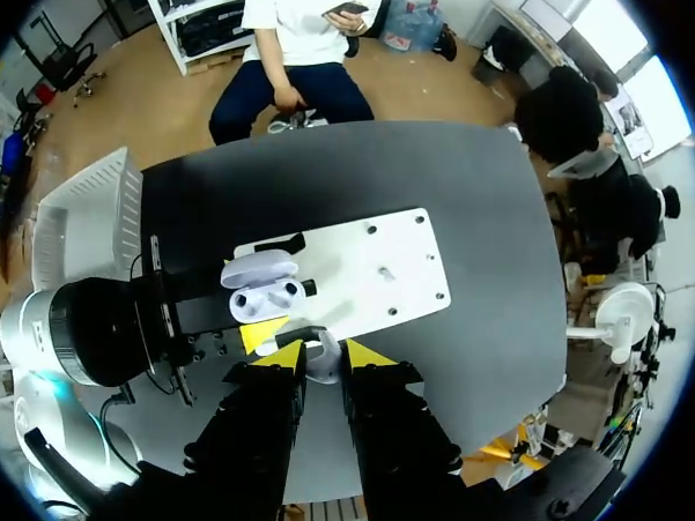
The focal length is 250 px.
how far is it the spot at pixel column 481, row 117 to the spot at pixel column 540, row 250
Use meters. 1.530 meters
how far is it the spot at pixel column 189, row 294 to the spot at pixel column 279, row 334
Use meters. 0.170 meters
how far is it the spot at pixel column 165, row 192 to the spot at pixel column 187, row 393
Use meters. 0.342 meters
